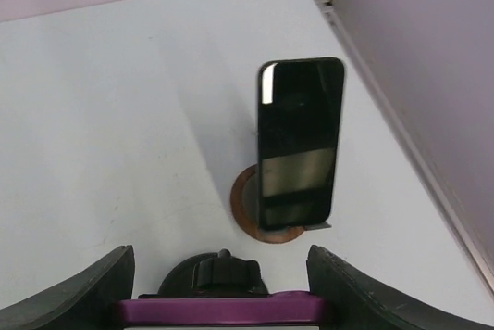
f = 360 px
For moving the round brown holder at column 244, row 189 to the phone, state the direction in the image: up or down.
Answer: up
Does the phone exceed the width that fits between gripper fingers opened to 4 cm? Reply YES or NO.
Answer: YES
